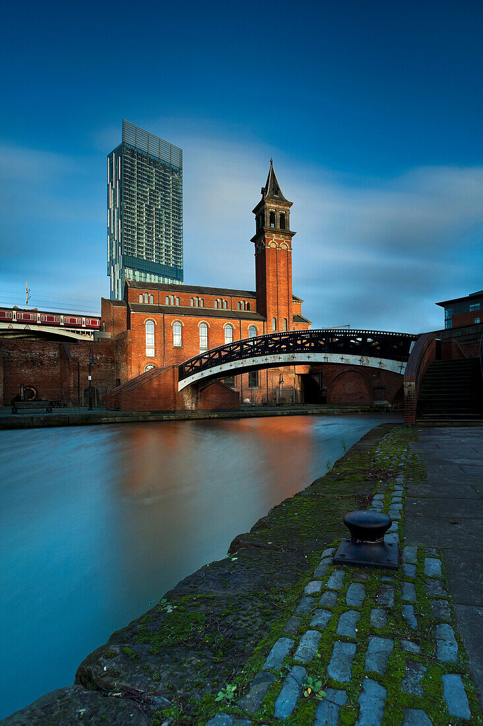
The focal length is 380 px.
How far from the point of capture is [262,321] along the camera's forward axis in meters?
39.6

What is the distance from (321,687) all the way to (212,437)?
13843mm

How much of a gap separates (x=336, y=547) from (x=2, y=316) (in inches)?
1712

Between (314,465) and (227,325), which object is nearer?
(314,465)

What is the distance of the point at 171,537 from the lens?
4574 mm

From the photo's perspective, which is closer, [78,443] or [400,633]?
[400,633]

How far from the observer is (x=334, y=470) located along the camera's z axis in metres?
5.26

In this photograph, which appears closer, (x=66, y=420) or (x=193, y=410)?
(x=66, y=420)

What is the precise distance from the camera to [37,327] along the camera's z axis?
4000 cm

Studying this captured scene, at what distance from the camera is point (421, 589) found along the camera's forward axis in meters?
1.82

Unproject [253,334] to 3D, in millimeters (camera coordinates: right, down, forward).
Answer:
(1201, -2916, 39188)

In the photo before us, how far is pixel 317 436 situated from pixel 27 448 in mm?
10098

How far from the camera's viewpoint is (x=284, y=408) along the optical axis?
94.3 ft

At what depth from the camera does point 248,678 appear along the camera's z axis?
1.34 meters

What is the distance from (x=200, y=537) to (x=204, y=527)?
0.37 meters

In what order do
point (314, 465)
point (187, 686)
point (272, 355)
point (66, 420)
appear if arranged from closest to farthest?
point (187, 686) → point (314, 465) → point (66, 420) → point (272, 355)

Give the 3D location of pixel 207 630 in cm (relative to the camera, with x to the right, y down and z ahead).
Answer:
(-15, 122, 171)

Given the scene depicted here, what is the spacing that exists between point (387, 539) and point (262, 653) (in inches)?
51.3

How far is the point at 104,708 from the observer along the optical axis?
128cm

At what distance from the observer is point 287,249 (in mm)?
40500

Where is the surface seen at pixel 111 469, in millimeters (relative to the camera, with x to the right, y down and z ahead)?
(-3075, 2527, 8938)

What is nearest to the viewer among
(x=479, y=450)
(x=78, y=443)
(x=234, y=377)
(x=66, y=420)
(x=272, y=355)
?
(x=479, y=450)

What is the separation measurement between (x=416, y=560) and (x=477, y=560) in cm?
34
